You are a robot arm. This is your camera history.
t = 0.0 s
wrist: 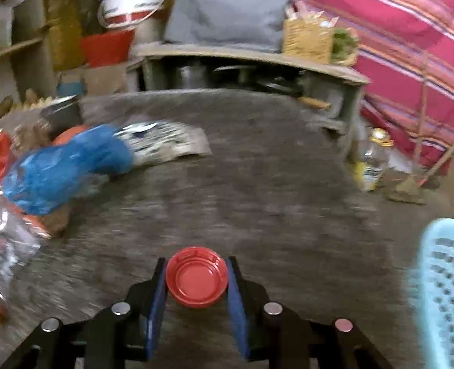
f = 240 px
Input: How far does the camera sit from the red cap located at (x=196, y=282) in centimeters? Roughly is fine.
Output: 11 cm
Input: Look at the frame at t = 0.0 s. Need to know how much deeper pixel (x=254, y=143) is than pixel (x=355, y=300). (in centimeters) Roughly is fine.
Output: 16 cm
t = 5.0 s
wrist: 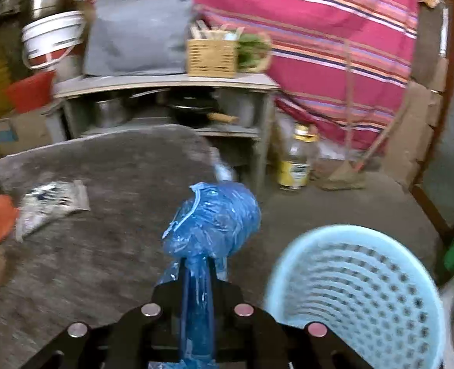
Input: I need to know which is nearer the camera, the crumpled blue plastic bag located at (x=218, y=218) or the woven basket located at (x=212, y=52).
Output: the crumpled blue plastic bag
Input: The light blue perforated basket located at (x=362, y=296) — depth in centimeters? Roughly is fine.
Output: 32 cm
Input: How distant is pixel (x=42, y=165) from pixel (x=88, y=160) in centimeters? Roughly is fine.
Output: 11 cm
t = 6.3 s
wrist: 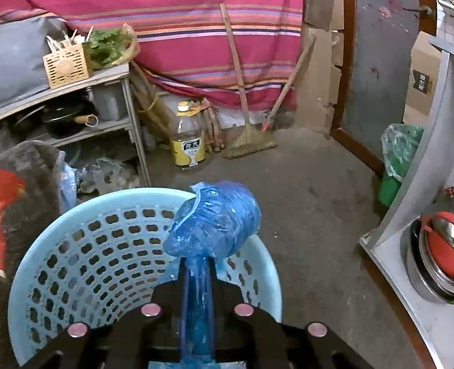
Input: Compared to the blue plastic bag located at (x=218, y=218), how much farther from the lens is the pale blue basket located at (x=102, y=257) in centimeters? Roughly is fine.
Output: 16 cm
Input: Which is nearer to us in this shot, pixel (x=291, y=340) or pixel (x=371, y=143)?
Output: pixel (x=291, y=340)
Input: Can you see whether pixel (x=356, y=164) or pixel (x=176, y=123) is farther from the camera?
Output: pixel (x=356, y=164)
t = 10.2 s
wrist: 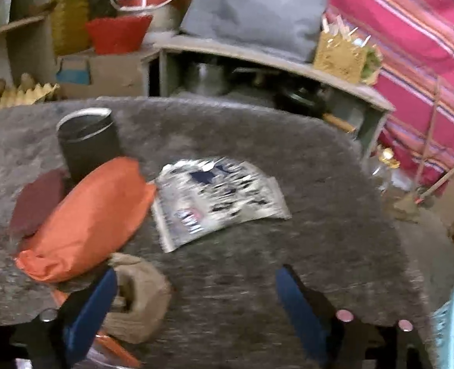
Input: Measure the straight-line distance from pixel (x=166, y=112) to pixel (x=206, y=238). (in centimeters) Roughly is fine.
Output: 23 cm
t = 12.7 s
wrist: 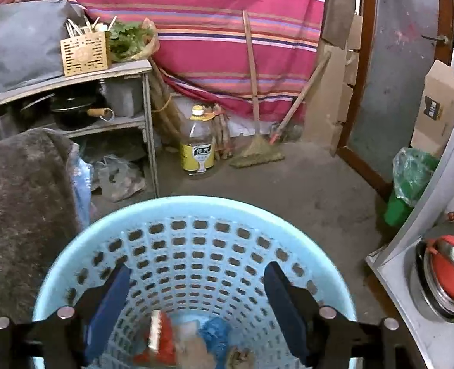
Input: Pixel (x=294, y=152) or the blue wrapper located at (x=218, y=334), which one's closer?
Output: the blue wrapper located at (x=218, y=334)
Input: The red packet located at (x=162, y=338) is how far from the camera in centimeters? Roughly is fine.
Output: 26 cm
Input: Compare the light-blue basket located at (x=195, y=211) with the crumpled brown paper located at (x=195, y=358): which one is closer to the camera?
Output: the light-blue basket
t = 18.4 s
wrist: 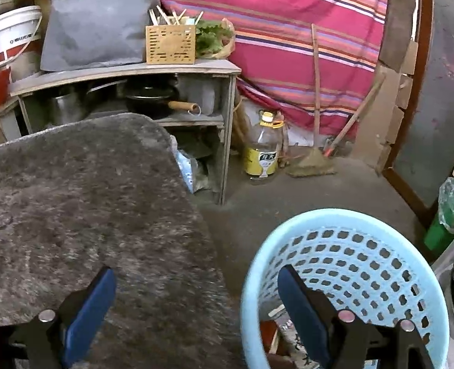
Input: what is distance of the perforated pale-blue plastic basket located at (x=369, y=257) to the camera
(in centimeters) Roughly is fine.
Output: 27 cm
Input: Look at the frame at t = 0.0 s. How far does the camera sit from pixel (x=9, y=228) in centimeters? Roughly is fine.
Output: 14 cm
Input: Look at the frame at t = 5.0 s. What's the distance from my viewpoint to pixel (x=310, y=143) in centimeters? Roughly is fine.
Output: 106 cm
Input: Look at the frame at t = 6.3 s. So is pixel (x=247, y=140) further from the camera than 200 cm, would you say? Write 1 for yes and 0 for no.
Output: 0
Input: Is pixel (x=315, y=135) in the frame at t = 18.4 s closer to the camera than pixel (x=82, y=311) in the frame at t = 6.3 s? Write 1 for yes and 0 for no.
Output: 0
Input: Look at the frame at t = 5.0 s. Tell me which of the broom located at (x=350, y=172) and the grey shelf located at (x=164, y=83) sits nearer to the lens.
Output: the grey shelf
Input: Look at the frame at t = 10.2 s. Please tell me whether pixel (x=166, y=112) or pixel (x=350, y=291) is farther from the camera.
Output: pixel (x=166, y=112)
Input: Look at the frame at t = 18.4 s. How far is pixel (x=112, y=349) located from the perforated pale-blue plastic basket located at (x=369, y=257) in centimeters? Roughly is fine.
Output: 31 cm
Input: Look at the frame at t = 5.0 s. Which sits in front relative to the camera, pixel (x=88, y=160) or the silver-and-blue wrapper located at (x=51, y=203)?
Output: the silver-and-blue wrapper located at (x=51, y=203)
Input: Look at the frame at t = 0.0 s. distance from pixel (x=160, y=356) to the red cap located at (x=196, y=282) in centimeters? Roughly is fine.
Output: 6 cm
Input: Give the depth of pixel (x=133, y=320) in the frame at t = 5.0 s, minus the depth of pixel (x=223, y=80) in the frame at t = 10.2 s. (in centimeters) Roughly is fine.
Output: -74 cm
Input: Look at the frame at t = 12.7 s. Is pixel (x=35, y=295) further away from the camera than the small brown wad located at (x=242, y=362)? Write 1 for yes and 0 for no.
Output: 0
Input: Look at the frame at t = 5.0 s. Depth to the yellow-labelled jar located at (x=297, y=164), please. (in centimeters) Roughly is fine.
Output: 108 cm
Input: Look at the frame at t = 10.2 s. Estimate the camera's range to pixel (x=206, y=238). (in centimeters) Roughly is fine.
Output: 20 cm
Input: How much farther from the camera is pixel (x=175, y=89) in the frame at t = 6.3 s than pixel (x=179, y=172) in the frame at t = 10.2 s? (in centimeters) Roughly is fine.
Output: 91 cm
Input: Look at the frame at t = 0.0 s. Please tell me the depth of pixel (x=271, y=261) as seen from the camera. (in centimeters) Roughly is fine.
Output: 17 cm
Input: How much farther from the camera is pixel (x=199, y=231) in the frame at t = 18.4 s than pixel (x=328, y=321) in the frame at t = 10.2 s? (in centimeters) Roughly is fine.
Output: 16 cm
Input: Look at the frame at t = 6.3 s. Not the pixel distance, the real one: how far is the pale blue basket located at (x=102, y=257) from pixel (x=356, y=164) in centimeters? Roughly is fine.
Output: 138 cm
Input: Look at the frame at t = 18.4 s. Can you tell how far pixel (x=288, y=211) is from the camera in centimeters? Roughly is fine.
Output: 102 cm
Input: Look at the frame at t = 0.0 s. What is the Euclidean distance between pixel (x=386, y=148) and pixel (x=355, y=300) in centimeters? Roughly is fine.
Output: 103 cm
